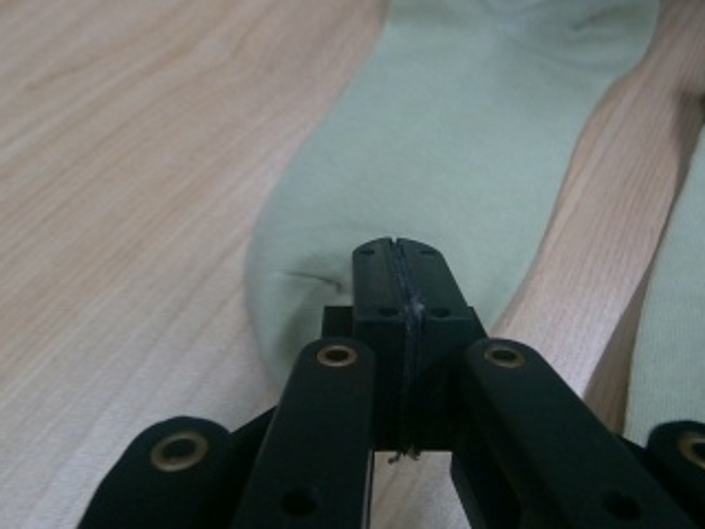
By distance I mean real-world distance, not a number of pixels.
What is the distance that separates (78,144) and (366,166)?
9.4 cm

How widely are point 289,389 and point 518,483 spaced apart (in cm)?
3.1

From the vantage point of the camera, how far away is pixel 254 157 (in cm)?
15.3

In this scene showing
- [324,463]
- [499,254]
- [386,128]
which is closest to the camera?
[324,463]

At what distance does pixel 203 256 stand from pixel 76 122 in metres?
0.070

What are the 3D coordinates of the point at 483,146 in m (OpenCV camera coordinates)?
(0.043, -0.038, 0.156)

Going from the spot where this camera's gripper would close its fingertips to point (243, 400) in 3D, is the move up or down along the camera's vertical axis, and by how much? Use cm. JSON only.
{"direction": "down", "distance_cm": 2.6}

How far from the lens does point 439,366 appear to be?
78mm

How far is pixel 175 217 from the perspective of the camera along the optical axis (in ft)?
0.467

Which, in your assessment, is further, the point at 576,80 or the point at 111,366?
the point at 576,80

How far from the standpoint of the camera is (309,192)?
0.147 m

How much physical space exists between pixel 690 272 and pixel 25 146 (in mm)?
207

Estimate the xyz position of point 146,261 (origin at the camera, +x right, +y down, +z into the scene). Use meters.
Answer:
(-0.059, -0.001, 0.136)

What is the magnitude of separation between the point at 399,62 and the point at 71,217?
0.396ft

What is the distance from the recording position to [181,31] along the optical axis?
0.178 meters

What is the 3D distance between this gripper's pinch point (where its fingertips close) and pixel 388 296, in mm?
31

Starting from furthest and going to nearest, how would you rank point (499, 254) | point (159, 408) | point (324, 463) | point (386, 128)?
point (386, 128), point (499, 254), point (159, 408), point (324, 463)

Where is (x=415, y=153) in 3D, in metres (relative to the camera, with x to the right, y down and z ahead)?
(0.020, -0.036, 0.154)

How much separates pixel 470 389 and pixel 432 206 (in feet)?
0.276

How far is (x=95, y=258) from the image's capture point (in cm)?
13.6

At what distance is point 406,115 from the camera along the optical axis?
16.1 cm

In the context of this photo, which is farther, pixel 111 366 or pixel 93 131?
pixel 93 131

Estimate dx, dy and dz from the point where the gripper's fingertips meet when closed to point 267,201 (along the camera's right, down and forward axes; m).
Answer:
(-0.034, -0.027, 0.032)

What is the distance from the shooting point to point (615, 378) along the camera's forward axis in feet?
0.404

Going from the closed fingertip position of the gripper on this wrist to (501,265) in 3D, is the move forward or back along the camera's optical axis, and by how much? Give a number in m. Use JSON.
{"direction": "forward", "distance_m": 0.023}

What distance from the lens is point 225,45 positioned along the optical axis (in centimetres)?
17.5

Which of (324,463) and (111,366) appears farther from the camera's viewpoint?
(111,366)
